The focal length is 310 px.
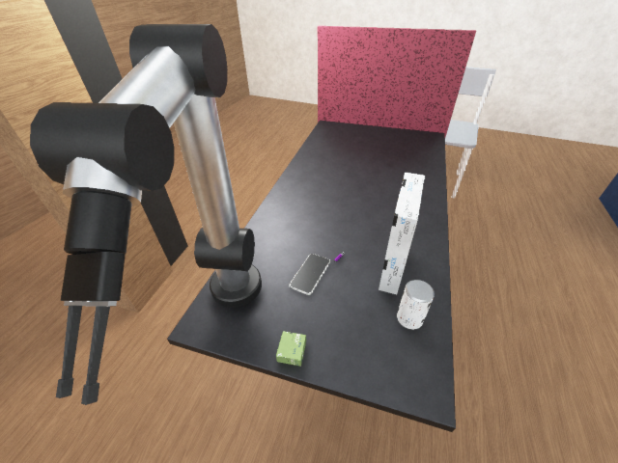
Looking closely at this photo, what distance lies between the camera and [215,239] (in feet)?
2.347

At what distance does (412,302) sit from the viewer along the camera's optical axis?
2.338 feet

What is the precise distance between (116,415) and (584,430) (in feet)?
6.484

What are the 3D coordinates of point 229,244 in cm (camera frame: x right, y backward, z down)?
(-18.8, -73.2, 3.1)

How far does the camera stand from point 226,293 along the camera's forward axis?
83.3cm

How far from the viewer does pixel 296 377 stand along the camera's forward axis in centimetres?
69.8

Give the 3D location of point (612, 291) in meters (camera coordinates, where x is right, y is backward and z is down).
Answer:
(1.747, -1.781, 0.347)

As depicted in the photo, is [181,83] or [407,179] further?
[407,179]

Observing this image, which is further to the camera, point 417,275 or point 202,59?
point 417,275

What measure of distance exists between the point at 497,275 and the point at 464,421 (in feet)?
3.049

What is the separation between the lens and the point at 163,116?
1.388 ft

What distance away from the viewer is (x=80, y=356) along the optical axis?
155.6 cm

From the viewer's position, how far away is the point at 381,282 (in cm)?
84.9

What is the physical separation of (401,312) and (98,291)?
25.29 inches

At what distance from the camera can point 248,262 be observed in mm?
786

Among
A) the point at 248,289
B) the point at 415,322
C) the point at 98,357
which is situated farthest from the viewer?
the point at 248,289

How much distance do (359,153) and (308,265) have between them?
2.468 ft
